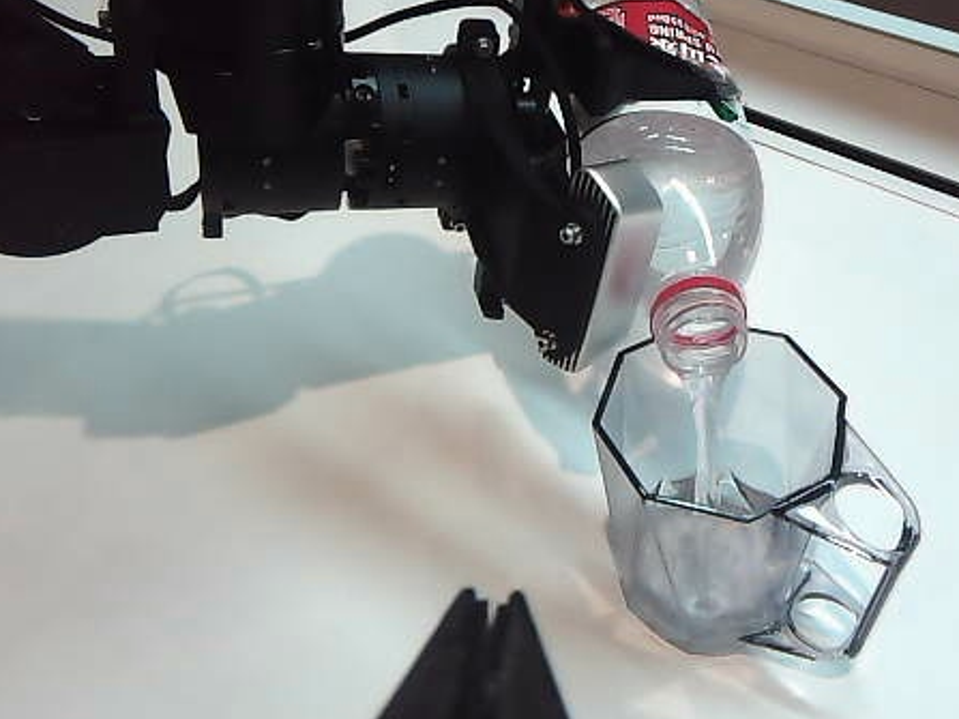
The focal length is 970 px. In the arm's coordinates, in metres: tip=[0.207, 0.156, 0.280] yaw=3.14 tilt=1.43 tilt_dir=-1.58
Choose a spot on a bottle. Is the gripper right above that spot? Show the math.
Bottle: at (702, 183)
Going straight down, the gripper lands: below the image
Error right in the image ≈ 0.041 m
Error up in the image ≈ 0.200 m
Image right, in the arm's axes = (cos(yaw), sin(yaw)) = (cos(3.14), sin(3.14)) = (-1.000, 0.002)
Image up, in the arm's axes = (-sin(yaw), cos(yaw)) = (-0.002, -1.000)
Move = error right × image right + error up × image up = 0.041 × (-1.000, 0.002) + 0.200 × (-0.002, -1.000) = (-0.041, -0.200) m
Goal = tip + move = (0.207, 0.156) + (-0.041, -0.200) = (0.166, -0.044) m
Distance to move = √((-0.041)² + (-0.200)²) = 0.204 m
Lined up (within 0.02 m)? 0.204 ≥ 0.02, so no
